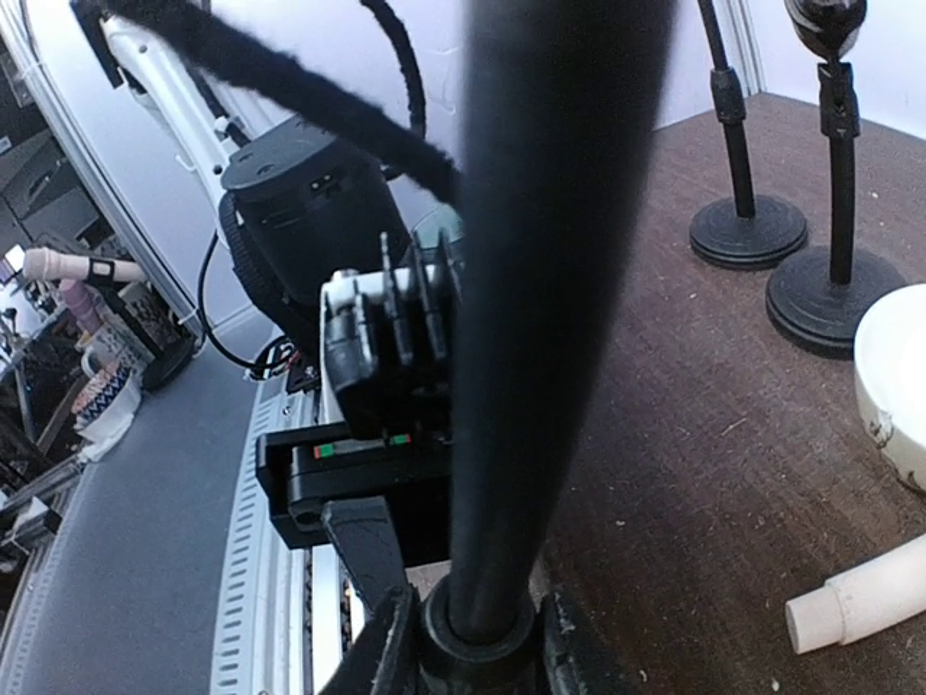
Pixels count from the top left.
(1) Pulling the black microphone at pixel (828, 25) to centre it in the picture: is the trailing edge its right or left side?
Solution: right
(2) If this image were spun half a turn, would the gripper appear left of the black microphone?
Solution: no
